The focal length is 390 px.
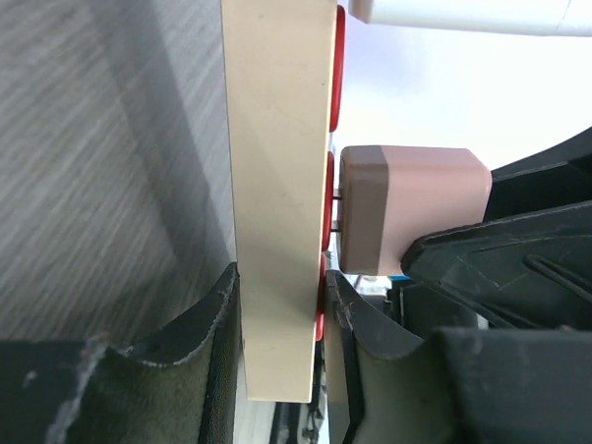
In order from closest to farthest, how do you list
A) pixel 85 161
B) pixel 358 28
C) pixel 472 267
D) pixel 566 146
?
pixel 85 161 < pixel 472 267 < pixel 566 146 < pixel 358 28

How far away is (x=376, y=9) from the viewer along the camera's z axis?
0.090 m

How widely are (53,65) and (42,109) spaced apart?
12mm

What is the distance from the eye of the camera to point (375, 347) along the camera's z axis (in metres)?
0.072

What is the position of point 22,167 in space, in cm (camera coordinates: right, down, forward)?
(-5.7, -1.1, 7.9)

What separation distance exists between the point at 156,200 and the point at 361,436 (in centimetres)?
9.2

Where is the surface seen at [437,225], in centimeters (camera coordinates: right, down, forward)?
(4.5, 0.1, 12.2)

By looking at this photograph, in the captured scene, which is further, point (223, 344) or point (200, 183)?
point (200, 183)

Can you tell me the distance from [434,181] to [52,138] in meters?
0.101

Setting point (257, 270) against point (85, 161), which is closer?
point (85, 161)

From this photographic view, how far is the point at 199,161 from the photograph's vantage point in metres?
0.157

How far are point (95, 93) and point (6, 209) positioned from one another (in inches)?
1.61

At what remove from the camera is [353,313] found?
0.311ft

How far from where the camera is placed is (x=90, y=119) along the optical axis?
0.099m

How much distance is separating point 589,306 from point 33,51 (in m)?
0.170

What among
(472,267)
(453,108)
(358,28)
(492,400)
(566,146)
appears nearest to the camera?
(492,400)

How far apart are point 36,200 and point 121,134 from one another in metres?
0.036

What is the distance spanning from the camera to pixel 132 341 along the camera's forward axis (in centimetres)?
11.1

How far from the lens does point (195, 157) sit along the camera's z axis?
0.507 ft

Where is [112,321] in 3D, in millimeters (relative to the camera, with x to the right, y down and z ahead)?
(-50, 27, 103)

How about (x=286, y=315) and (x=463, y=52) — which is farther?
(x=463, y=52)

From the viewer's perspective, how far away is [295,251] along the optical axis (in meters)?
0.124

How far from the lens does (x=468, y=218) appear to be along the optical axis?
12.1 centimetres
